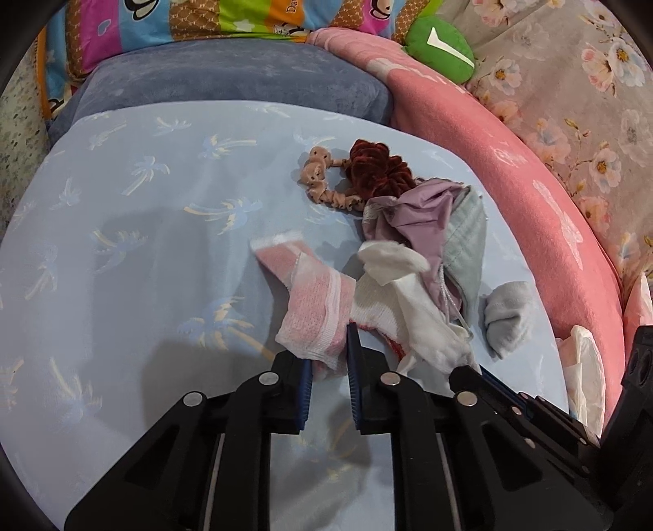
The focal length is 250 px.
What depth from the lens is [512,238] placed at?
0.312 metres

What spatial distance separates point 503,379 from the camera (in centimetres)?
17.7

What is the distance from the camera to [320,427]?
0.121 meters

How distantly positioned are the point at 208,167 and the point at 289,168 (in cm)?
7.3

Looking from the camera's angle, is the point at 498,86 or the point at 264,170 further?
the point at 498,86

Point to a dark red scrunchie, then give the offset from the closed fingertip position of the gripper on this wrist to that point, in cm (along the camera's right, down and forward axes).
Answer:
[376, 168], offset (3.7, -11.6, 6.3)

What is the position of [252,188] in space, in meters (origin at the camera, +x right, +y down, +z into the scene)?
(-0.064, -0.063, 0.188)

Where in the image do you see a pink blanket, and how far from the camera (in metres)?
(510, 163), 0.387 metres

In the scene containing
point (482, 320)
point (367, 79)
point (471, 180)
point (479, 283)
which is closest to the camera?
point (479, 283)

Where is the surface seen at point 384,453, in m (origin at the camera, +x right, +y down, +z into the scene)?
(0.032, 0.116, 0.122)

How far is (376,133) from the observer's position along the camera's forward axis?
30.7 cm

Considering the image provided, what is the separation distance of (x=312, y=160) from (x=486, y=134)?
45.8 cm

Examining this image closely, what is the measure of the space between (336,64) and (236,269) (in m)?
0.641

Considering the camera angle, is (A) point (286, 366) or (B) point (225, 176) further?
(B) point (225, 176)

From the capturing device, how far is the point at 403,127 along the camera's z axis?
0.548 metres

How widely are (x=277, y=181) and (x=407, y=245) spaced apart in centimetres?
11.9

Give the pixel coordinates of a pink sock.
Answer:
[314,323]

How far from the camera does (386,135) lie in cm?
31.5

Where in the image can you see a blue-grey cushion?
(229, 82)

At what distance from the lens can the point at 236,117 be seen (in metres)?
0.233

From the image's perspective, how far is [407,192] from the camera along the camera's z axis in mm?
162

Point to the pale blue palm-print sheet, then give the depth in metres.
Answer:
(143, 245), 0.136 metres
